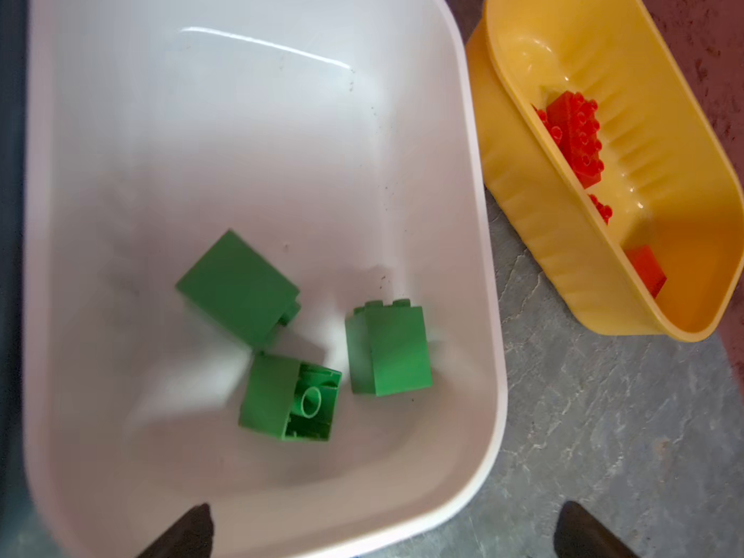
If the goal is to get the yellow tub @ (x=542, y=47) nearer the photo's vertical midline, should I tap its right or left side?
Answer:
right
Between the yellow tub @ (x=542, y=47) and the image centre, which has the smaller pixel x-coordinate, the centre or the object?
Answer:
the centre
